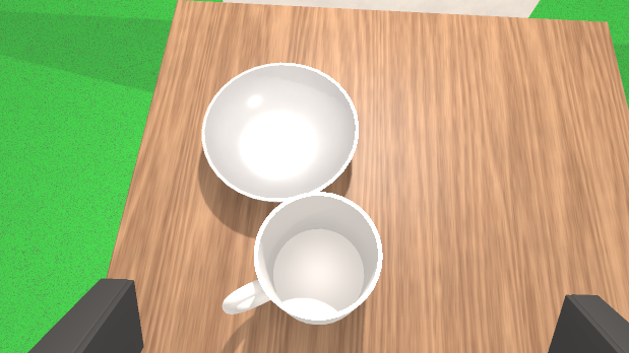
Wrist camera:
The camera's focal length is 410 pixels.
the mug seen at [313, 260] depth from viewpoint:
0.383 m
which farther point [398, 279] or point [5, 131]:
Point [5, 131]
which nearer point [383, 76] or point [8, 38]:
Point [383, 76]
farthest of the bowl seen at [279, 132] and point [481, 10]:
Point [481, 10]
